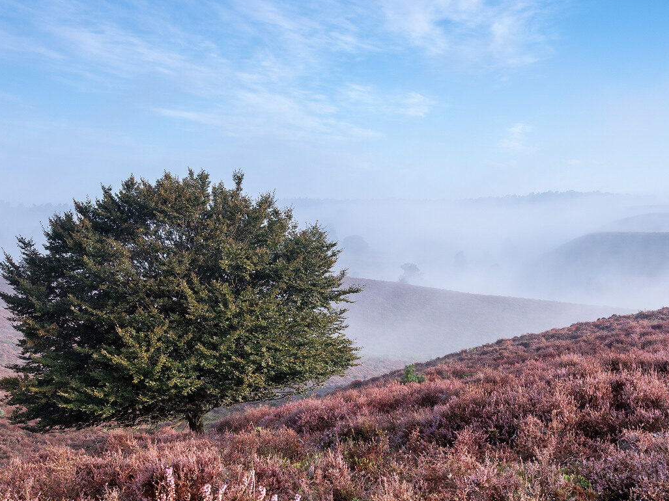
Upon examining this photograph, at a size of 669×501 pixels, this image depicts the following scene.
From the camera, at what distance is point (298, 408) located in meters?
10.8

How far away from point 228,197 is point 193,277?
357cm

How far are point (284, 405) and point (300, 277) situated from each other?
14.3ft

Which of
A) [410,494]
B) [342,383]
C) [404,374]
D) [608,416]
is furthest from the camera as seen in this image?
[342,383]

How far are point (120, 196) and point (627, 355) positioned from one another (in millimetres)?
15014

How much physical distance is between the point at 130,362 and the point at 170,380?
1.05m

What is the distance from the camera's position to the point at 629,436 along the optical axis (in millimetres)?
4822

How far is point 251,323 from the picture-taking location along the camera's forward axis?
43.9 feet

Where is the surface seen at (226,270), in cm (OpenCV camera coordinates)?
(-308, 71, 1439)

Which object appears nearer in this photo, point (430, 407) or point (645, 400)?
point (645, 400)

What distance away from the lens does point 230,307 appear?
13.1 meters

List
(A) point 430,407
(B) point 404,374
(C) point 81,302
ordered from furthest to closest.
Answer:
(B) point 404,374 → (C) point 81,302 → (A) point 430,407

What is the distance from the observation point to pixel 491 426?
632 cm

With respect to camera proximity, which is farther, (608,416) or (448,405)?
(448,405)

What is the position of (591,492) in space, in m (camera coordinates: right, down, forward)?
(2.49, 2.35, 3.92)

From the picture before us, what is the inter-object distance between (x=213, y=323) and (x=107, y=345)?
2624 mm

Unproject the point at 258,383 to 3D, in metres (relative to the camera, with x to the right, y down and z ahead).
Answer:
(-2.04, 3.95, 13.46)

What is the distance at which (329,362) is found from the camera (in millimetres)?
15294

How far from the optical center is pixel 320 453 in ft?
21.6

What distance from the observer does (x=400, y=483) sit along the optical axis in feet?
14.5

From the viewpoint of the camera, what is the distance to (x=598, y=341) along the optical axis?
1542cm

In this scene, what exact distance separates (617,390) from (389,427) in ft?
12.5

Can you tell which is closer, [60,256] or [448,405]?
[448,405]
